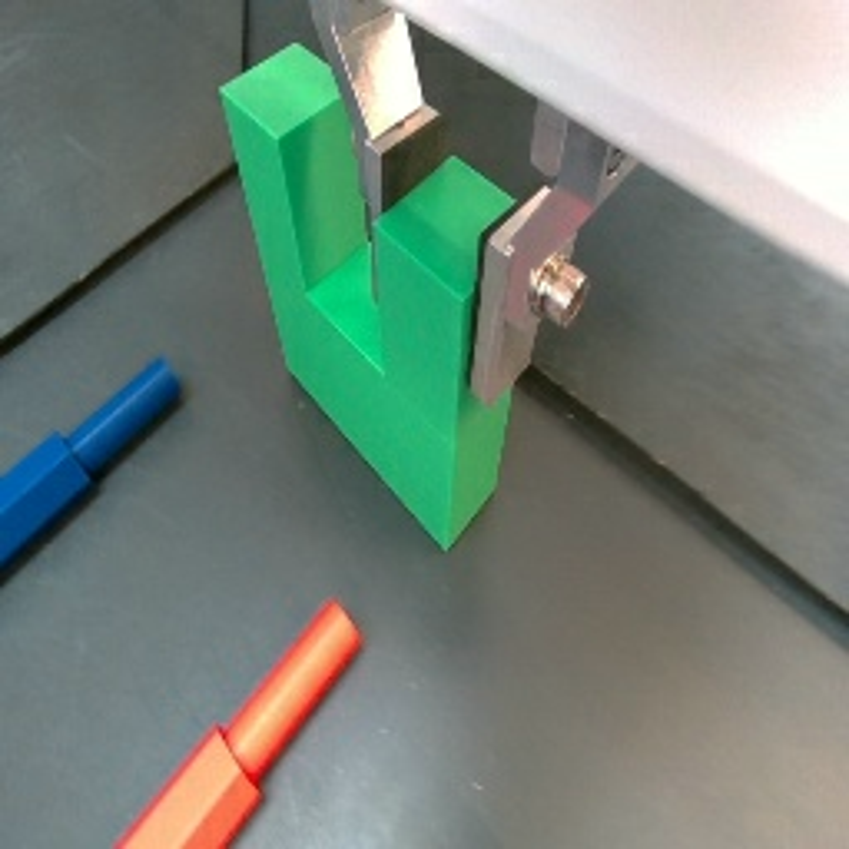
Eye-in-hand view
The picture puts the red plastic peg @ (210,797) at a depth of 14.6 centimetres.
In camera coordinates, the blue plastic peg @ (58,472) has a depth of 19.8 centimetres.
